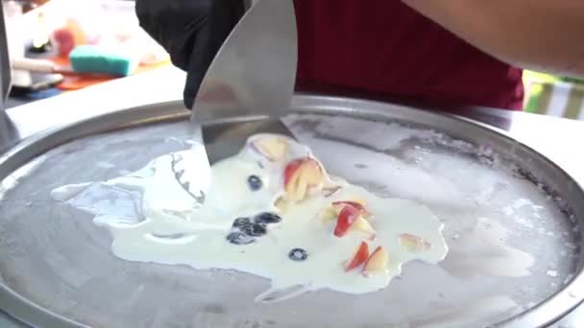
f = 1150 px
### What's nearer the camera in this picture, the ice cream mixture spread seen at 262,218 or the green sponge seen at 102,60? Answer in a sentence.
Between the ice cream mixture spread seen at 262,218 and the green sponge seen at 102,60, the one that comes first in depth is the ice cream mixture spread.

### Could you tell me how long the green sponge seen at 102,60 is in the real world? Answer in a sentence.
The maximum extent of the green sponge seen at 102,60 is roughly 8.9 cm.

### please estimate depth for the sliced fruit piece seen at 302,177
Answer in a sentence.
From the lens, the sliced fruit piece seen at 302,177 is about 88.4 cm away.

